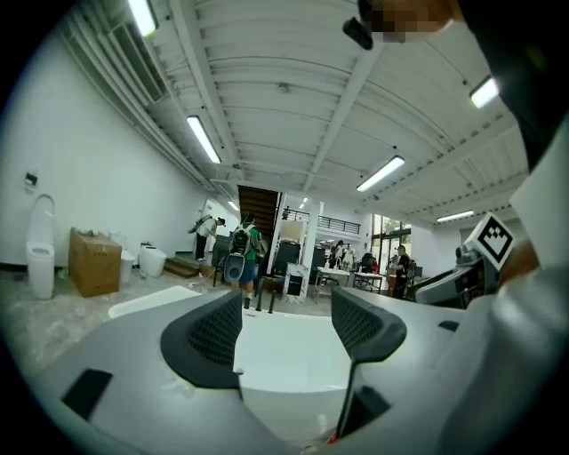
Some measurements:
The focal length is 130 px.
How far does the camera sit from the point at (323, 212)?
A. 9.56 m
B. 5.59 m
B. 5.59 m

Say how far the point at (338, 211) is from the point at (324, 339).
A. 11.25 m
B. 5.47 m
B. 5.47 m

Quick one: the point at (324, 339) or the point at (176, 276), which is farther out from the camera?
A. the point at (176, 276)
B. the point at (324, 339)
A. the point at (176, 276)

